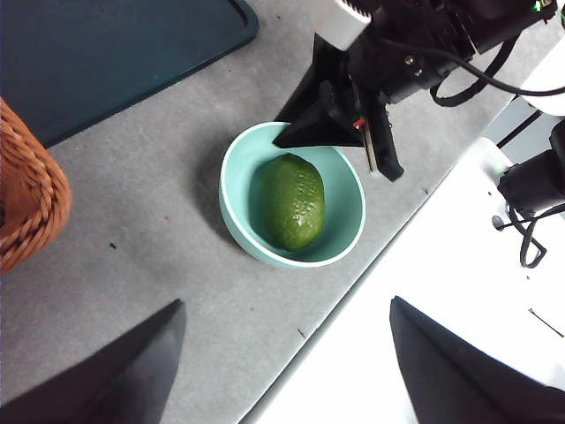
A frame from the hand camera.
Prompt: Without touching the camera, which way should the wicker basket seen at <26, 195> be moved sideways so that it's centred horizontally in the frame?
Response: right

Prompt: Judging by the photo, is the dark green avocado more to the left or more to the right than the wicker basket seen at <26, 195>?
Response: right

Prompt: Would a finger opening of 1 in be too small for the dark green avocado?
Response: yes

